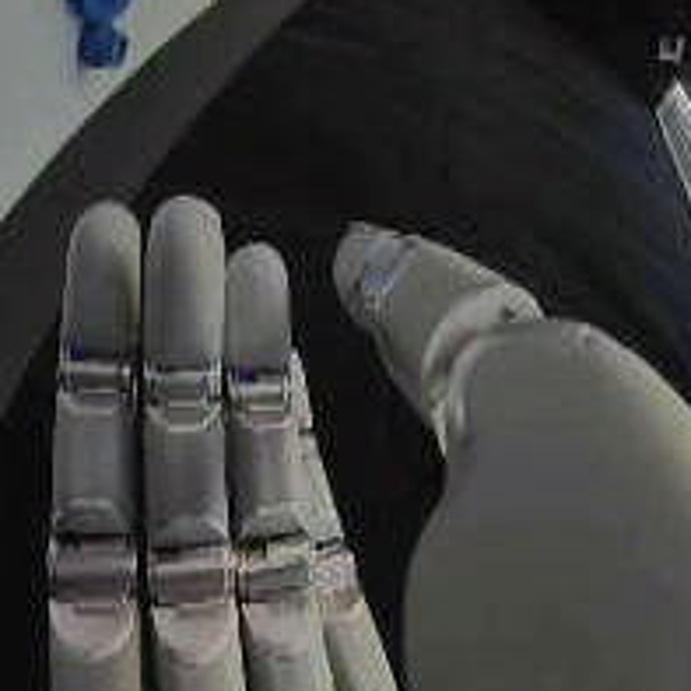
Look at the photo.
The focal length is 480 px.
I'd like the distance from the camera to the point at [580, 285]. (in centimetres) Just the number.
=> 116
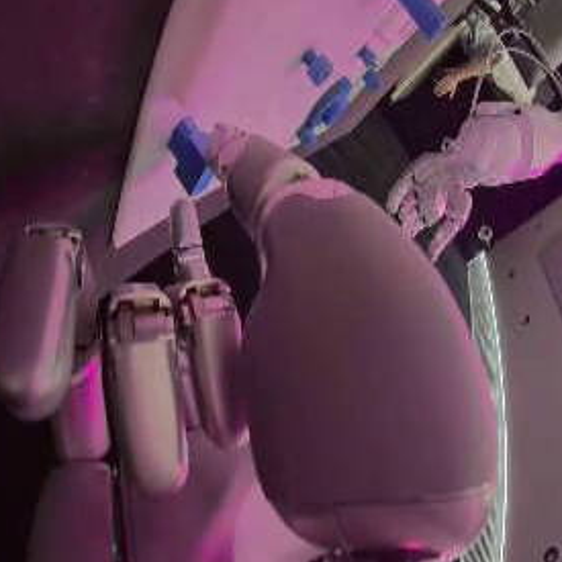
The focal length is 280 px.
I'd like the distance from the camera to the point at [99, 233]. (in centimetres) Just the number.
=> 15
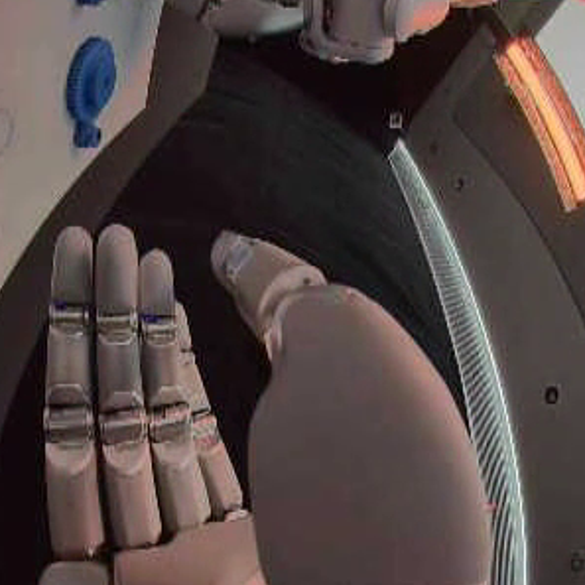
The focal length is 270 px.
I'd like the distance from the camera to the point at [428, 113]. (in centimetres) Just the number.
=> 246
